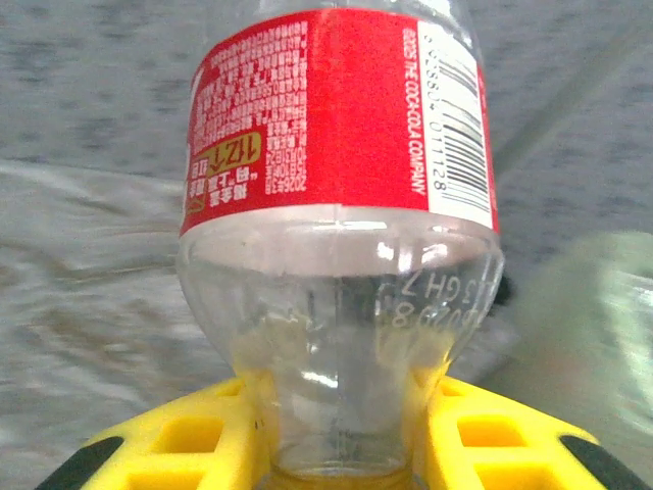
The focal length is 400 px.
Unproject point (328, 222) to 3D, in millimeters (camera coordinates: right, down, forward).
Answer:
(-1, -4, 62)

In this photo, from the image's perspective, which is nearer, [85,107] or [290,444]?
[290,444]

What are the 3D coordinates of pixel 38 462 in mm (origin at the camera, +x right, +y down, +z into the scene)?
(-192, 142, 260)

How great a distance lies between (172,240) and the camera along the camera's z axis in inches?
16.98

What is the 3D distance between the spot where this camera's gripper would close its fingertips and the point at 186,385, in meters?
0.290

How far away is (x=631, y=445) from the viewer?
0.135 meters

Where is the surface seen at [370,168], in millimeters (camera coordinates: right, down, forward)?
(6, -12, 65)

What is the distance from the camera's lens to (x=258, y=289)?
0.209 ft

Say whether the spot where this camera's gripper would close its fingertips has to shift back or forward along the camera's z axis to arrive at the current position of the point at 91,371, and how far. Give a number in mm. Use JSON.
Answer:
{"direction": "forward", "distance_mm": 217}

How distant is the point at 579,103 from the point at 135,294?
73.4cm

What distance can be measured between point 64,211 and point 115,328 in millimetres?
135

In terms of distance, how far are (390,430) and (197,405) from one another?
35mm

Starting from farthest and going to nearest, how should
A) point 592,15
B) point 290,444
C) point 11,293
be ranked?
point 592,15 → point 11,293 → point 290,444

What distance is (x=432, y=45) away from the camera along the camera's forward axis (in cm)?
7.3

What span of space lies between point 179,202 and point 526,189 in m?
0.611

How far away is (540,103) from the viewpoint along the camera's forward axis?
27.20 inches

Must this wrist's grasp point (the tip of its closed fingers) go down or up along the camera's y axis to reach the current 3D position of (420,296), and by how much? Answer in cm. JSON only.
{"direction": "up", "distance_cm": 2.7}

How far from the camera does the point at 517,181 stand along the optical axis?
0.757 m

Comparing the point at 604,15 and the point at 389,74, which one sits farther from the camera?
the point at 604,15

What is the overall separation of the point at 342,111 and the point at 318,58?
1.0cm

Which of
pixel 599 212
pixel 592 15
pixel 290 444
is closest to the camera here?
pixel 290 444

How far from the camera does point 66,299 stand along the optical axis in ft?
1.095

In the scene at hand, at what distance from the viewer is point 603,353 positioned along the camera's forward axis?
0.165m

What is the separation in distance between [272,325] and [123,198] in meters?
0.432

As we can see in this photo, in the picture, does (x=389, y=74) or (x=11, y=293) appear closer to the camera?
(x=389, y=74)

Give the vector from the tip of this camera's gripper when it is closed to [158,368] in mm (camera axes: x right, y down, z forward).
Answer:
(-148, 69, 245)

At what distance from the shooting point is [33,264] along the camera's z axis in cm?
33.7
